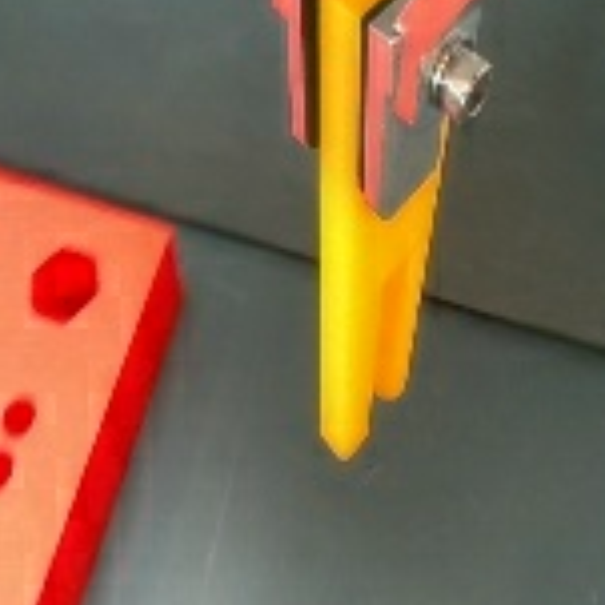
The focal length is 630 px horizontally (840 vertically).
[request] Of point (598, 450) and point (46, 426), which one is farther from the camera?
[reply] Point (598, 450)
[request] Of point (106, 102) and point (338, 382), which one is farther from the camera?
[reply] Point (106, 102)
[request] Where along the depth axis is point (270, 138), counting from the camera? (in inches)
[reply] 15.0 inches
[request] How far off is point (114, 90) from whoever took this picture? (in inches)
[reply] 15.5 inches
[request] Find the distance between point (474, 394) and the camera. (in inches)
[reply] 14.4 inches
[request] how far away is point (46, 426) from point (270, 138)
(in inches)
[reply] 6.9 inches
